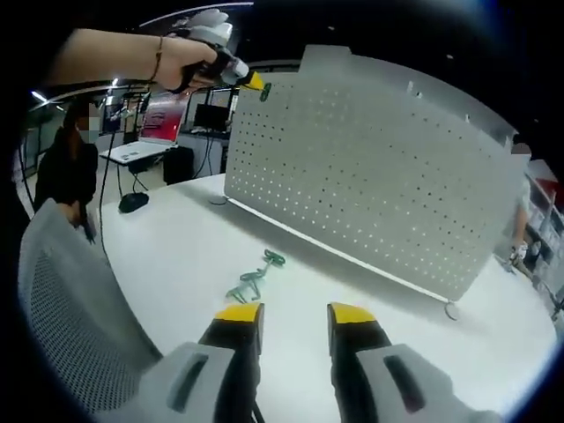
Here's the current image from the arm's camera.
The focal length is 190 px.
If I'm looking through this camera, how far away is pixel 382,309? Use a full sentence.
In this image, the depth of pixel 382,309 is roughly 27.9 centimeters.
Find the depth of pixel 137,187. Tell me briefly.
Pixel 137,187 lies at roughly 207.9 centimeters from the camera.
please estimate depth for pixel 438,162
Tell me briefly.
Pixel 438,162 sits 25.3 centimeters from the camera.
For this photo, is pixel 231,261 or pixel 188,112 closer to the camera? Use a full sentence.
Of pixel 231,261 and pixel 188,112, the one in front from the camera's view is pixel 231,261.
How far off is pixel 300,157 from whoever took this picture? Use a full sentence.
From the viewpoint of this photo, pixel 300,157 is 38.8 centimeters away.
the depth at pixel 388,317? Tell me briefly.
The scene depth at pixel 388,317 is 26.2 centimeters.
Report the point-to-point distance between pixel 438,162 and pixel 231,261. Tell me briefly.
Pixel 438,162 and pixel 231,261 are 42.2 centimeters apart.
